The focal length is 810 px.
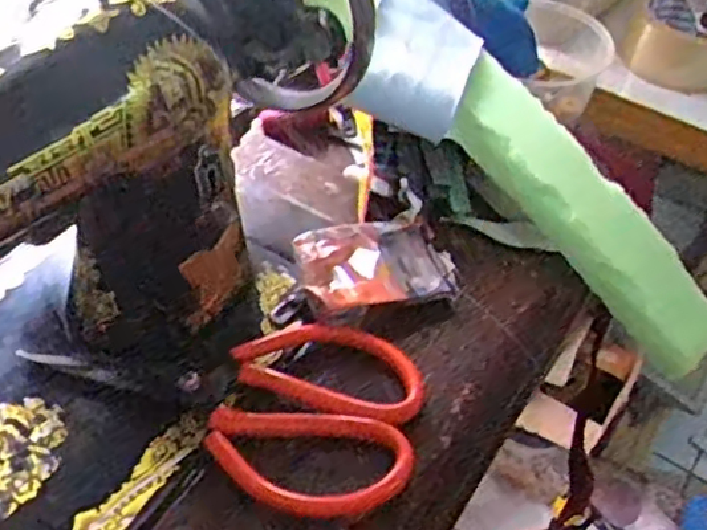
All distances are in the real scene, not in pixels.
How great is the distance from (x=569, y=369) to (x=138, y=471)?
2.710 ft

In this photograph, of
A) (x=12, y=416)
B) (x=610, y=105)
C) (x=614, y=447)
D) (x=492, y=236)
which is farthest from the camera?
(x=614, y=447)

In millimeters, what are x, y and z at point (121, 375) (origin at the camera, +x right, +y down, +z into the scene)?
(-122, 58, 429)

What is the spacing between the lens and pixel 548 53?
0.64 m

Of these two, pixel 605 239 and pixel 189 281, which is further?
pixel 605 239

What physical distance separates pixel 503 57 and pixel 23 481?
41.9 centimetres

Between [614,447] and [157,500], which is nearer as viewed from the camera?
[157,500]

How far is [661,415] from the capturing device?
121.1 centimetres

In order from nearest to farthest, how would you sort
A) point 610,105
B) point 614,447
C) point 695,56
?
1. point 695,56
2. point 610,105
3. point 614,447

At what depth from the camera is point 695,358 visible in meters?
0.47

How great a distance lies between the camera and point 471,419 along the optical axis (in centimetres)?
41.9

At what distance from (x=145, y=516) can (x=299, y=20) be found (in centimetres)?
24.2

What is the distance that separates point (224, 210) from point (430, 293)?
14.2 cm

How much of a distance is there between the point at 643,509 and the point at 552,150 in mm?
771

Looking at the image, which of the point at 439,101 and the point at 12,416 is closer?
the point at 12,416

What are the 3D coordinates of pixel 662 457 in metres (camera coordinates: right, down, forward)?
(0.481, 0.301, 1.245)

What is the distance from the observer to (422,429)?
41.0cm

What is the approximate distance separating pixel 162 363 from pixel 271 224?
0.412 feet

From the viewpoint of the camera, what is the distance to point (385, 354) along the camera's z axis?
44.2cm

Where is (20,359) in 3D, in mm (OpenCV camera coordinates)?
(-175, 50, 432)

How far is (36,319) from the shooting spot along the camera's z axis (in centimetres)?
45.0

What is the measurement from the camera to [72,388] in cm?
42.8

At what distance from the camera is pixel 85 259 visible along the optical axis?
1.379 feet
